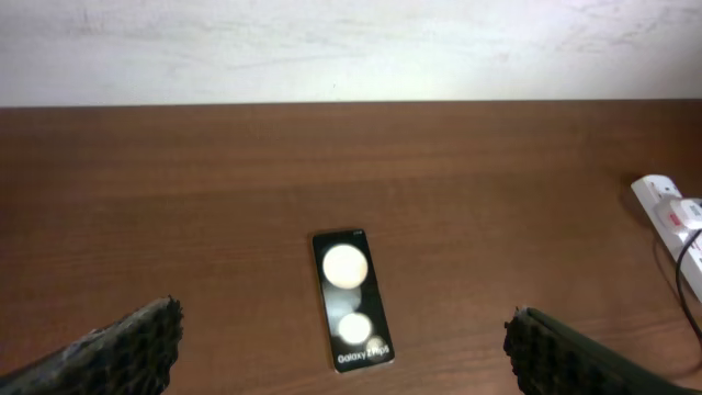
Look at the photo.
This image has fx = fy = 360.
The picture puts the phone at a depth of 0.41 m.
